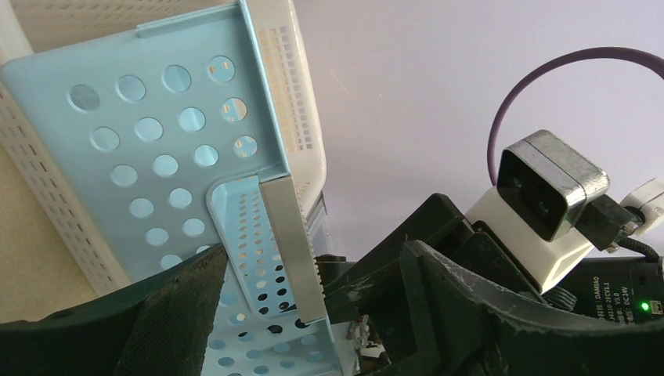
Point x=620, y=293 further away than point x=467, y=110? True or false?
false
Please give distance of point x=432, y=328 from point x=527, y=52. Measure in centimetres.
58.6
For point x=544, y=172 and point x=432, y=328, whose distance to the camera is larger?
point x=544, y=172
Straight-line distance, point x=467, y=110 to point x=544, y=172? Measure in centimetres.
49.7
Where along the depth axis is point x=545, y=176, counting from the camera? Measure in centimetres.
15.3
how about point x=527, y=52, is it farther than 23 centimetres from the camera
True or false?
true
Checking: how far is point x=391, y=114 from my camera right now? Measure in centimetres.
64.7
